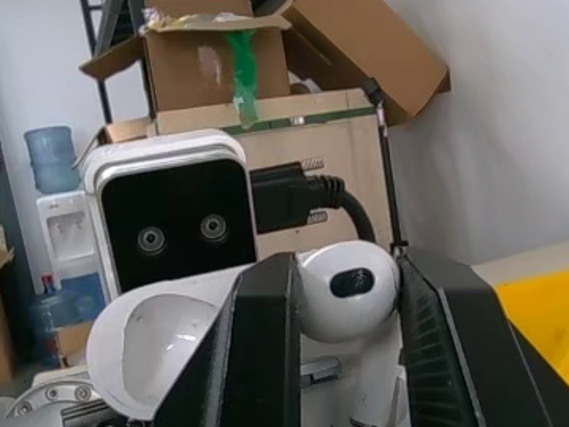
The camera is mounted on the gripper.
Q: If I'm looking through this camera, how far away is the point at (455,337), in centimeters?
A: 6.8
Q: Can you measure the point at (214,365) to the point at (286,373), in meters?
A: 0.008
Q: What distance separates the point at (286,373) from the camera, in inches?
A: 2.6
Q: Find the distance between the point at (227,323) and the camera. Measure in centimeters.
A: 7.3
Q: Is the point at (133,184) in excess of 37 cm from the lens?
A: No
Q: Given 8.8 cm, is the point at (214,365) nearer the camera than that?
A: Yes
